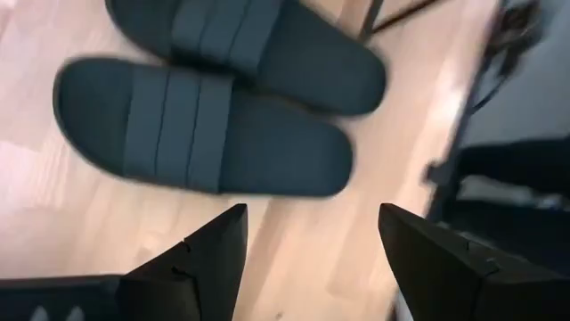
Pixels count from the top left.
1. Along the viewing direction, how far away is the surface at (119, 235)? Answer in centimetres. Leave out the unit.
24.1
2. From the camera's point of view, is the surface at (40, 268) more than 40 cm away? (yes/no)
no
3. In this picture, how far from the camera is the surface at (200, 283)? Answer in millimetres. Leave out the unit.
62
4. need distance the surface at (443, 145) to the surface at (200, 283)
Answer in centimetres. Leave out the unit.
35.0
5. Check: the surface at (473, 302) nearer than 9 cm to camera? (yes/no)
yes
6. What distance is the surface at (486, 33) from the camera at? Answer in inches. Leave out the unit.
13.7
